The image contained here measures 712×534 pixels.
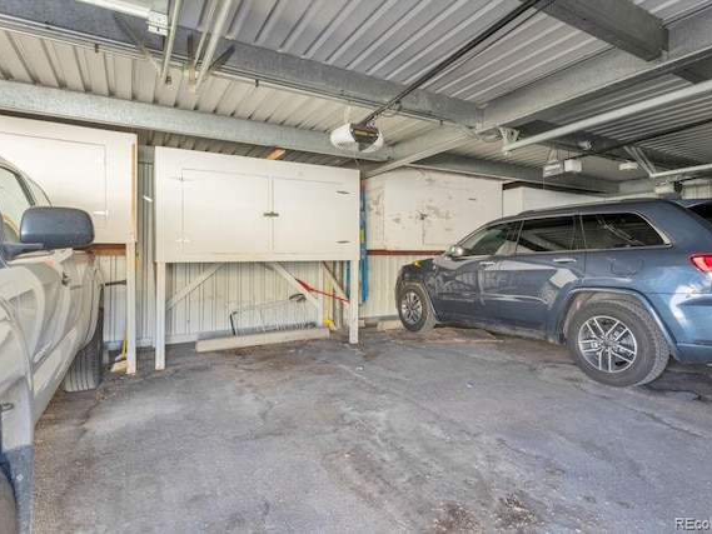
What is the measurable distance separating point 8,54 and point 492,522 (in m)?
4.43

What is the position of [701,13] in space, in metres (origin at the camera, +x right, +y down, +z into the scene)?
(2.20, -1.62, 2.48)

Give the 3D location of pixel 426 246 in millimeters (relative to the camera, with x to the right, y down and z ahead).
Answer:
(1182, -341, 6580)

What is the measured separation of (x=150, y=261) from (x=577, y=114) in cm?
551

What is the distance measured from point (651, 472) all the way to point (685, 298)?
1554 mm

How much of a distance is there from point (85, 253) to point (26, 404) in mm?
2372

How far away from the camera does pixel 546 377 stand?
12.4 ft

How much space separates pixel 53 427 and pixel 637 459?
3770 millimetres

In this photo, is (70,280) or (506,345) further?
(506,345)

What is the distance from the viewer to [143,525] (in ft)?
5.70

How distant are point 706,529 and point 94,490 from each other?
114 inches

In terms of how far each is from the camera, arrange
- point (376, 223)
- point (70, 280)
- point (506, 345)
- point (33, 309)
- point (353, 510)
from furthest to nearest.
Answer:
point (376, 223) > point (506, 345) > point (70, 280) > point (353, 510) > point (33, 309)

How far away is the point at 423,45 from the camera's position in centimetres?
291

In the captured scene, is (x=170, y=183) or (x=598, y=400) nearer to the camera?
(x=598, y=400)

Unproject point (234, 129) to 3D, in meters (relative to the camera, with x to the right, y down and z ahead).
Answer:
(-1.32, -1.50, 4.24)

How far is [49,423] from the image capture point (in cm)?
276

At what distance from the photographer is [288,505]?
6.14 feet

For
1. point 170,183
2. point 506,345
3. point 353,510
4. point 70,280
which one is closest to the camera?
point 353,510

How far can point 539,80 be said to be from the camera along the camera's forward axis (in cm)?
345

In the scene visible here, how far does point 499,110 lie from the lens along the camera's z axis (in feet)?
12.7

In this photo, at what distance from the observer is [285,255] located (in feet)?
15.8

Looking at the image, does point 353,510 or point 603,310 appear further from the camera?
point 603,310

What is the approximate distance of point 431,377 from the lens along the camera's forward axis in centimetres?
380
